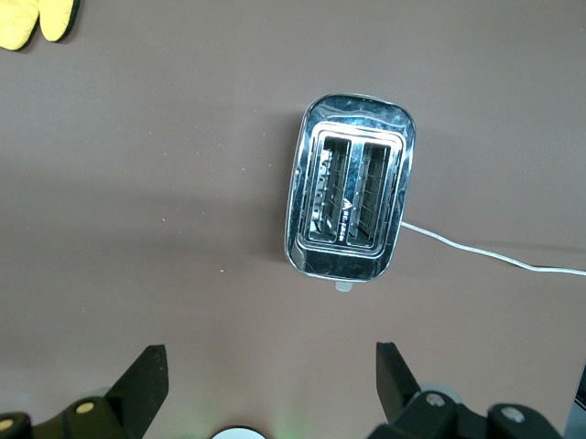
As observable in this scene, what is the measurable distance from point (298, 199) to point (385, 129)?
14.0 cm

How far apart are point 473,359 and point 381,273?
382mm

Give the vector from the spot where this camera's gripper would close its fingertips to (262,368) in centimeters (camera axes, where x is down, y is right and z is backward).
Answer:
(23.2, -5.4, -53.5)

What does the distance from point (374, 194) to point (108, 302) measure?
53.7cm

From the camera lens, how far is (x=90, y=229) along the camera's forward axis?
64.6cm

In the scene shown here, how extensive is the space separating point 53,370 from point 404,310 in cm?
70.0

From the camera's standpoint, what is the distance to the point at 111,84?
602 millimetres

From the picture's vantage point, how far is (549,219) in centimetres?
65.1

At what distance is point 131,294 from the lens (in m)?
0.669

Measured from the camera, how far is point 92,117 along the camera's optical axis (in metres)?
0.611

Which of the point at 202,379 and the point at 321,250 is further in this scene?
the point at 202,379

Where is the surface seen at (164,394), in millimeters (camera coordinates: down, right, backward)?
(74, -55, -149)

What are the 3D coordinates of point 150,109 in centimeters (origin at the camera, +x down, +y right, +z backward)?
(-19.4, -25.0, -61.0)

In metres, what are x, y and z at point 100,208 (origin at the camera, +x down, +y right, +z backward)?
(-0.022, -0.354, -0.640)

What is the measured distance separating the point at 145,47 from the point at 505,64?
2.018 ft

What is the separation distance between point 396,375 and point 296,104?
1.816ft

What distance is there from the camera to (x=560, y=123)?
0.620m

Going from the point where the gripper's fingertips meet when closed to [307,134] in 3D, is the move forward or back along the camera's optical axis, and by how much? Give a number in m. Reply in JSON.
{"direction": "forward", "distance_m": 0.281}

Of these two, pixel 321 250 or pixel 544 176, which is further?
pixel 544 176

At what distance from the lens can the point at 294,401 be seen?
713 mm

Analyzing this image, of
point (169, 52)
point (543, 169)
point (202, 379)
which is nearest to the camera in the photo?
point (169, 52)

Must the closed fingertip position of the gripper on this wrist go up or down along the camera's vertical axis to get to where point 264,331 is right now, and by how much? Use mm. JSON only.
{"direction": "down", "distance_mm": 155}

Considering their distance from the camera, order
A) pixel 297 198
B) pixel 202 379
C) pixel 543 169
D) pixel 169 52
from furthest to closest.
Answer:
pixel 202 379, pixel 543 169, pixel 169 52, pixel 297 198

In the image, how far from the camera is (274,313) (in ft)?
2.227

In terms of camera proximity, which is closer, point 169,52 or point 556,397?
point 169,52

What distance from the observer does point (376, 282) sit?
0.670 metres

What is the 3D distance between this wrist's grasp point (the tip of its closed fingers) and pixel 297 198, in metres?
0.310
